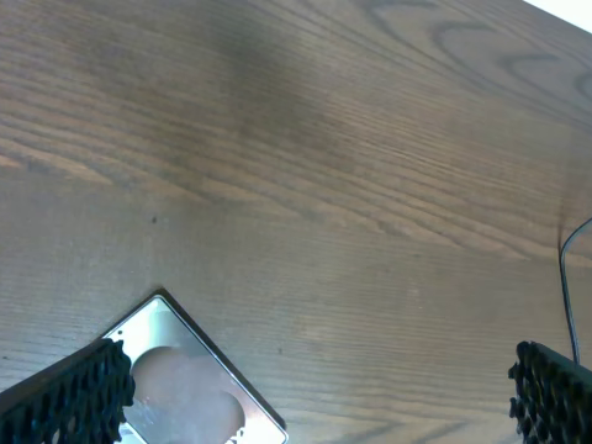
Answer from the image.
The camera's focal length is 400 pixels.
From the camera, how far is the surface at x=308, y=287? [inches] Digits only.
14.6
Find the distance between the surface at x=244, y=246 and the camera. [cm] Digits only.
35.9
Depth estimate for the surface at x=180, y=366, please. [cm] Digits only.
32.8
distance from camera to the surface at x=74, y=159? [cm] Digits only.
32.7
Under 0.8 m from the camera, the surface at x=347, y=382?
yes
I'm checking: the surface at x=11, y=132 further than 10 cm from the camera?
yes
